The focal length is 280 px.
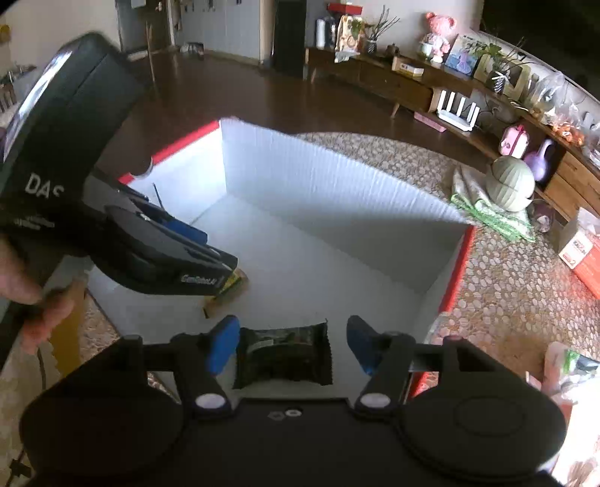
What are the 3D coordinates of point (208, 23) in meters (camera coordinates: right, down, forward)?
(-1.134, -3.077, 2.606)

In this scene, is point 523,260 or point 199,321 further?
point 523,260

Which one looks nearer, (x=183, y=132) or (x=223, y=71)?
(x=183, y=132)

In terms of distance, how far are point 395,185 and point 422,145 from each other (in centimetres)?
156.5

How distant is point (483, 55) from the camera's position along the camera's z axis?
3.512ft

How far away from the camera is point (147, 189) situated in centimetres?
24.2

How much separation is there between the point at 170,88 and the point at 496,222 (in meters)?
2.883

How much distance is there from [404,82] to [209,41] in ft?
9.662

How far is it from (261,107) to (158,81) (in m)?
1.713

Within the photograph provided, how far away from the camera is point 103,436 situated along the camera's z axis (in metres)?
0.037

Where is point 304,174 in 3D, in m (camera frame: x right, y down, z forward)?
(0.010, -0.080, 0.266)

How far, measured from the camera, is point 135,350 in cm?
7.5

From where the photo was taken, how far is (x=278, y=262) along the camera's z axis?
11.48 inches

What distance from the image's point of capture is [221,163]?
1.050 feet

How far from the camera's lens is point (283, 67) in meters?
2.192

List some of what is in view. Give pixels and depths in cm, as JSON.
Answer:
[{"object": "dark green packet", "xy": [285, 356], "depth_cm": 19.8}, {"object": "patterned cloth", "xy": [506, 284], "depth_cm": 28.2}]

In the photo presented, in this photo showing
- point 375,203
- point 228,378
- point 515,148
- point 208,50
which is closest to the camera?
point 228,378

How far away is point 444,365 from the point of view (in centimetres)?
6.9
